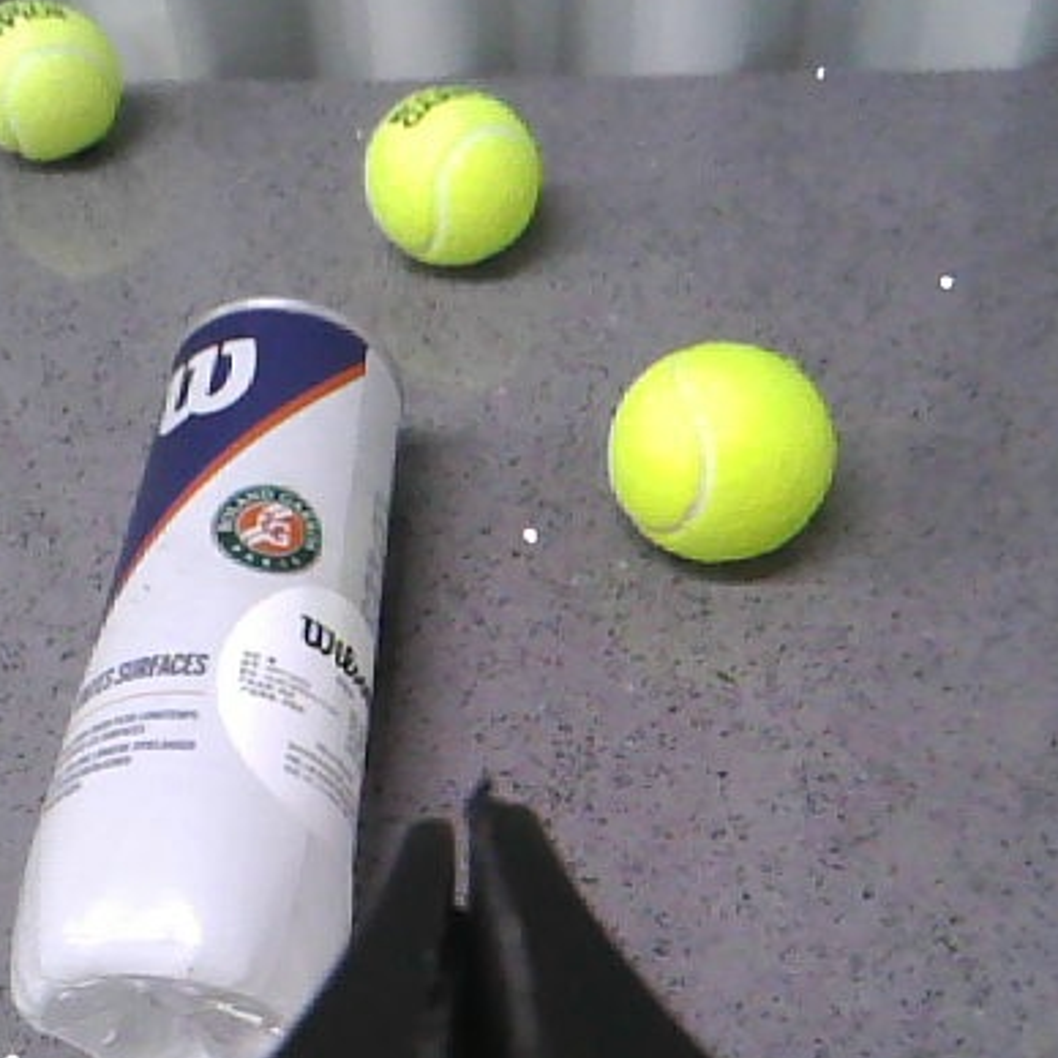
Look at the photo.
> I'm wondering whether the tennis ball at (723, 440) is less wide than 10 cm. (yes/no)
Yes.
